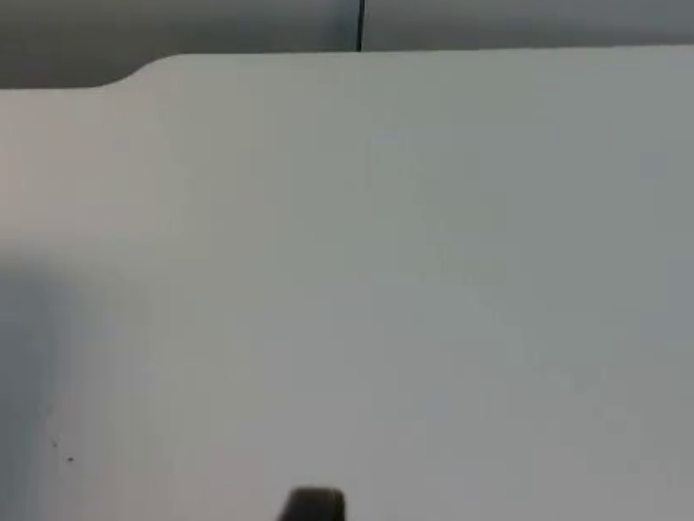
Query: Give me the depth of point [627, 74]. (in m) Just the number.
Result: 0.663
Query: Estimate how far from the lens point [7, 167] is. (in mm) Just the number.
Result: 597
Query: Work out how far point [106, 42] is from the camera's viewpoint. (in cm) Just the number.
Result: 68.7
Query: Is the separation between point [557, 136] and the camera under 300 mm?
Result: Nope.
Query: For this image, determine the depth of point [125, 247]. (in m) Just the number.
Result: 0.565
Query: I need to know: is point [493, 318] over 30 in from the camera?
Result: Nope.
